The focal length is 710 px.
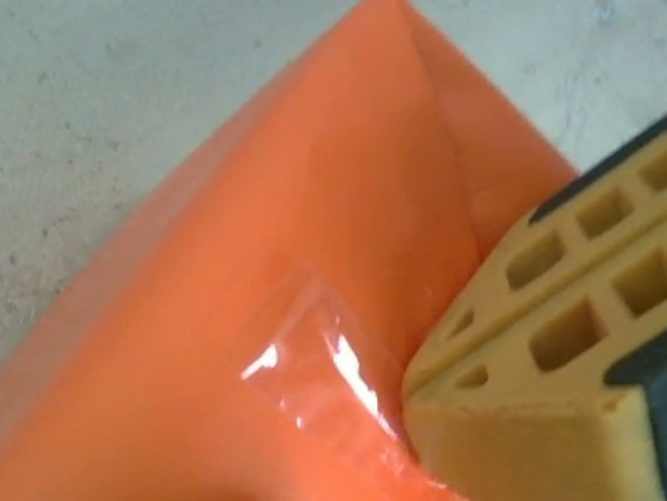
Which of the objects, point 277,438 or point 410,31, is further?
point 410,31

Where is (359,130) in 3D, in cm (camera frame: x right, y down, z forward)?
(0.4, -1.9, 11.7)

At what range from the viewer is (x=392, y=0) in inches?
5.08

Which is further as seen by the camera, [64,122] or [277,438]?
[64,122]

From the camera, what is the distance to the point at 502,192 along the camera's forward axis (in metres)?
0.128

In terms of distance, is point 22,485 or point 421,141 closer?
point 22,485

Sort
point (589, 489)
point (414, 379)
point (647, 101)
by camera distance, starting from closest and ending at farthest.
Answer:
point (589, 489) → point (414, 379) → point (647, 101)

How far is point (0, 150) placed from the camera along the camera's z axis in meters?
0.232

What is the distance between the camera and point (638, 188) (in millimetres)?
103

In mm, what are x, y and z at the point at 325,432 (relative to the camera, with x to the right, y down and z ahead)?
(-1, 27, 103)

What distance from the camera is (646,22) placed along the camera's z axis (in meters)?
0.441

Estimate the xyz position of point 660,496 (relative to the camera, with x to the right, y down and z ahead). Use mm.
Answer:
(38, 28, 79)

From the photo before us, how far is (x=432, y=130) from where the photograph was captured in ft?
0.410

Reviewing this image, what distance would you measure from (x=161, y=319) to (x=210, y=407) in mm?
13

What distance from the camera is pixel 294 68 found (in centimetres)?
12.5

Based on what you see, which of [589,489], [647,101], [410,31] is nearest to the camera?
[589,489]

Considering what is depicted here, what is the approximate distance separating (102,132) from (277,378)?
17.7 cm

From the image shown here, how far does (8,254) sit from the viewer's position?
0.742ft

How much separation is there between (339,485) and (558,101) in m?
0.325

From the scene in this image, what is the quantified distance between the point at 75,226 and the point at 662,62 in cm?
37.0

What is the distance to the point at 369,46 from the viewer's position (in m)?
0.124

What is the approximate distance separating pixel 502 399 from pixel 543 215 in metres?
0.039

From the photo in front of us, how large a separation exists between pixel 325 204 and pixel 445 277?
0.026 metres
